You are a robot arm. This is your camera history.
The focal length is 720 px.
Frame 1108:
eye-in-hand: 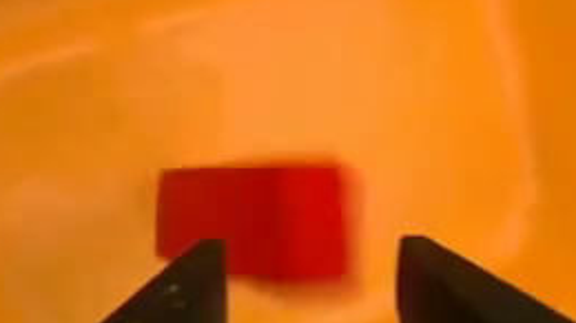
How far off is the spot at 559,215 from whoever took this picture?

about 24.1 centimetres

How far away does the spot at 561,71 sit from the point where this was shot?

about 22.4 centimetres

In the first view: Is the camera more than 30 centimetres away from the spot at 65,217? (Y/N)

N

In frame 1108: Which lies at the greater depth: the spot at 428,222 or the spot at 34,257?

the spot at 428,222

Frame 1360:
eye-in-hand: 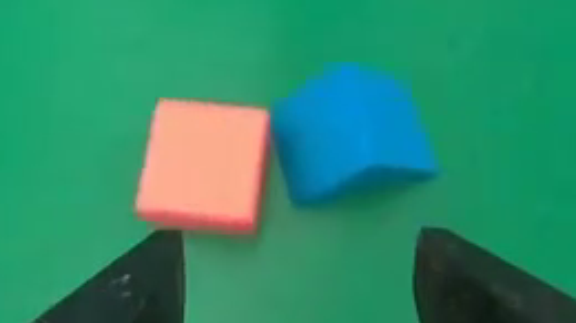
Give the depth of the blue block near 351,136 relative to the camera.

about 17.9 centimetres

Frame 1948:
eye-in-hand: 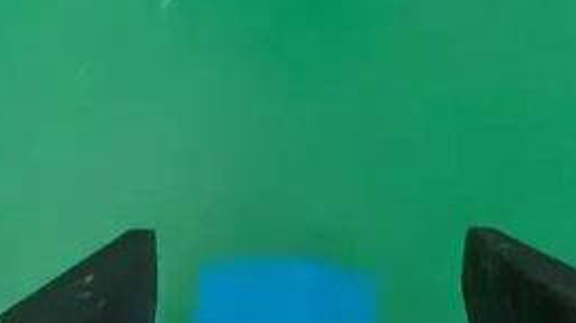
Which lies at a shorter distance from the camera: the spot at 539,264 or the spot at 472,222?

the spot at 539,264

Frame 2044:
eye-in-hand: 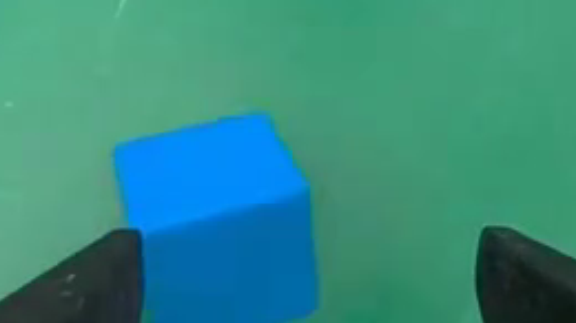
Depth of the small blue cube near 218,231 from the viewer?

about 11.4 centimetres

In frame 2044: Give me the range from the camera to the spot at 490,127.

about 14.7 centimetres

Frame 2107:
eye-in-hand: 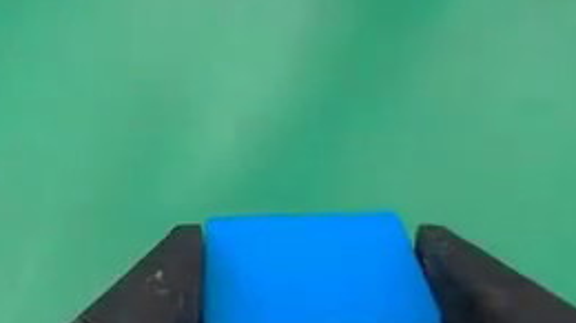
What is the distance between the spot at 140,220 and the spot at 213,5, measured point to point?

about 9.6 centimetres

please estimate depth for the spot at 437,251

about 9.8 centimetres

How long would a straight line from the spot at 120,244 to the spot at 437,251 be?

about 12.9 centimetres

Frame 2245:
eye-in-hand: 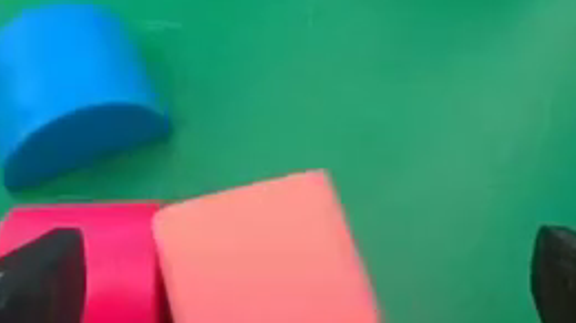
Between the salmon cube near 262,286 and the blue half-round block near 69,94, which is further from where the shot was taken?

the blue half-round block

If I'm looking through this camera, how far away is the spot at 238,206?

about 11.4 centimetres

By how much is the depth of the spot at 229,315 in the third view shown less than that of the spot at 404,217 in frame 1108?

9.1 centimetres

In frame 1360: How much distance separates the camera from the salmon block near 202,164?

about 18.0 centimetres

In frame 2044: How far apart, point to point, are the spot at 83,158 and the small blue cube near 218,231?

about 3.6 centimetres

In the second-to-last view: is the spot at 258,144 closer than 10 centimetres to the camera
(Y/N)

N

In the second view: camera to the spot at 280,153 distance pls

about 19.5 centimetres

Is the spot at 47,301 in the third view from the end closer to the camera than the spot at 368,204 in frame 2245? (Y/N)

Y

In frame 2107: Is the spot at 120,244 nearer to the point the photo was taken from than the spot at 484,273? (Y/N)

N

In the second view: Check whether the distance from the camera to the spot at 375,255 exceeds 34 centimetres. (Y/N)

N

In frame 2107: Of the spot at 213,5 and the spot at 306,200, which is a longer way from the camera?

the spot at 213,5

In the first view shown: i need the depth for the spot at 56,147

about 18.9 centimetres

